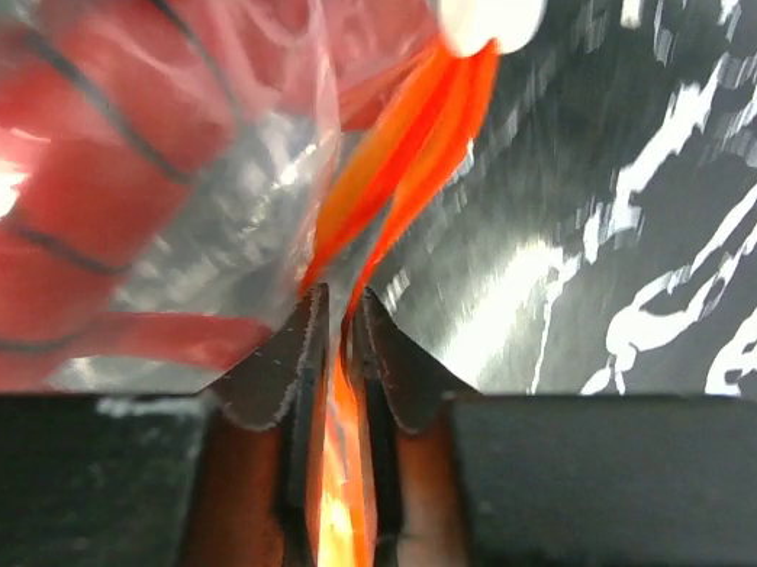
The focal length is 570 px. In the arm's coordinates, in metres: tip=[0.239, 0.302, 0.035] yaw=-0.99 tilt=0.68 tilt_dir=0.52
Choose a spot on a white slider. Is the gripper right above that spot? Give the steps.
White slider: pixel (487, 2)
Spot straight below the gripper: (339, 299)
Offset right in the picture ~ 0.021 m
Offset up in the picture ~ 0.064 m
Picture right, in the arm's axes = (cos(yaw), sin(yaw)) = (cos(-0.99), sin(-0.99)) = (0.549, -0.836)
Picture up, in the arm's axes = (-sin(yaw), cos(yaw)) = (0.836, 0.549)
Move = offset right * picture right + offset up * picture up = 0.021 * (0.549, -0.836) + 0.064 * (0.836, 0.549) = (0.065, 0.018) m
Target = tip + move = (0.239, 0.302) + (0.065, 0.018) = (0.304, 0.320) m
Distance to move = sqrt(0.065**2 + 0.018**2) = 0.067 m
Lined up (within 0.02 m)? 0.067 >= 0.02, so no
